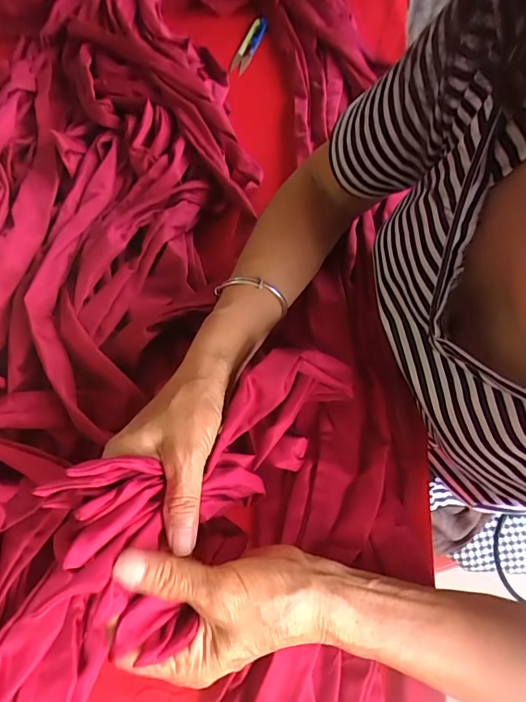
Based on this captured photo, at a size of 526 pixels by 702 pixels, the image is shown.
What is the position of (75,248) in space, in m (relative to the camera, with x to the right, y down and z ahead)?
(-0.174, -0.096, 0.412)

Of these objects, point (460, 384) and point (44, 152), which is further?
point (44, 152)

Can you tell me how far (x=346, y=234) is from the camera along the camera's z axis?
428mm

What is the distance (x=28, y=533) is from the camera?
0.325 metres

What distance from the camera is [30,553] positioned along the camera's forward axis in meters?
0.322

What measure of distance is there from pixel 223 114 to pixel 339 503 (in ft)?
1.475

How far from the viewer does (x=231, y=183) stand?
0.463 metres

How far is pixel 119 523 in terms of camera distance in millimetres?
251

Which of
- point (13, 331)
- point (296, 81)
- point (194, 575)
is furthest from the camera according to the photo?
point (296, 81)

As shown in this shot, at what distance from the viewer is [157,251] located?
41.0cm

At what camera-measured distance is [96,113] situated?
47.8 centimetres

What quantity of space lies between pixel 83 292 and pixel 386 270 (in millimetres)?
267

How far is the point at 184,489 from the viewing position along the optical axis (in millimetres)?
275

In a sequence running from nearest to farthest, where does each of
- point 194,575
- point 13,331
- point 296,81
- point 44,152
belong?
point 194,575 → point 13,331 → point 44,152 → point 296,81

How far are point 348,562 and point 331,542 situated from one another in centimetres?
1.8

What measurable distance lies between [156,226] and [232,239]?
8.2 centimetres

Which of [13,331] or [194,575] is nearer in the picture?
[194,575]

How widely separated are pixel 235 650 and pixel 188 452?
111 millimetres

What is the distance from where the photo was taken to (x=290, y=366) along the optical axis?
320 millimetres

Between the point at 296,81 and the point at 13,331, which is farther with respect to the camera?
the point at 296,81

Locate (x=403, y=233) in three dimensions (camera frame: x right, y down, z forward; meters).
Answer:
(0.101, -0.084, 0.317)

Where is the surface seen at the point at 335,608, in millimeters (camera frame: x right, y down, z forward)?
(41, 147, 252)

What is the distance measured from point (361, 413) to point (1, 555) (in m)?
0.291
